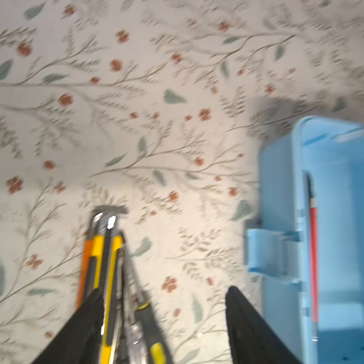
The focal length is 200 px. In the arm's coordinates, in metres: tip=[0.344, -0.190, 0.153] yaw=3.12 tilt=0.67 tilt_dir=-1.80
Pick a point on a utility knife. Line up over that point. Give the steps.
Utility knife: pixel (108, 268)
Spot straight below the gripper: (142, 254)
Error right in the image ≈ -0.035 m
Error up in the image ≈ -0.009 m
Image right, in the arm's axes = (cos(yaw), sin(yaw)) = (cos(3.12), sin(3.12)) = (-1.000, 0.022)
Image up, in the arm's axes = (-sin(yaw), cos(yaw)) = (-0.022, -1.000)
Move = error right * image right + error up * image up = -0.035 * (-1.000, 0.022) + (-0.009) * (-0.022, -1.000) = (0.035, 0.008) m
Target = tip + move = (0.344, -0.190) + (0.035, 0.008) = (0.379, -0.182) m
Distance to move = sqrt(0.035^2 + 0.008^2) = 0.036 m
Lined up to begin with (within 0.02 m)? 0.036 >= 0.02, so no
